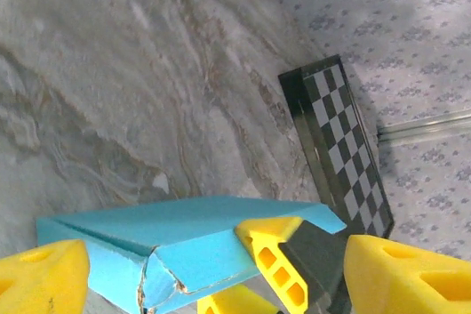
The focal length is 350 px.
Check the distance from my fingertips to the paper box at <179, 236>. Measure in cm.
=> 11.3 cm
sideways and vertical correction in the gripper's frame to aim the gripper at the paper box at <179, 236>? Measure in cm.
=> 2.0 cm left / 7.2 cm down
